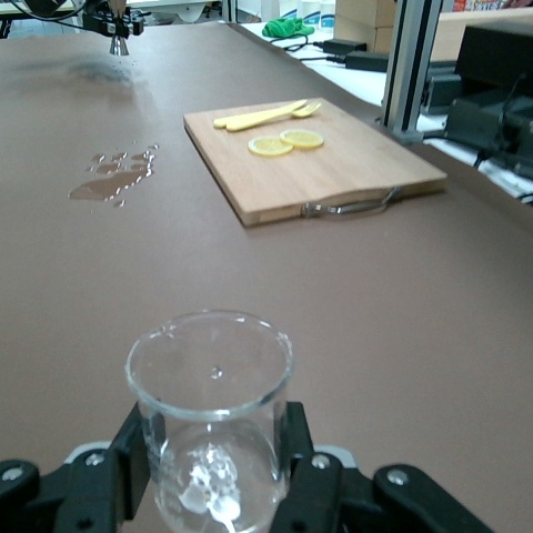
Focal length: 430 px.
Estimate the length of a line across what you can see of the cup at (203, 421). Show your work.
True span ≈ 4.4 cm
Opposite edges: (142, 421), (284, 421)
Span in pixels = 284 - 142 = 142 px
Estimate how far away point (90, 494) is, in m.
0.096
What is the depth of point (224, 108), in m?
0.742
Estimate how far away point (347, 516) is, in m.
0.104
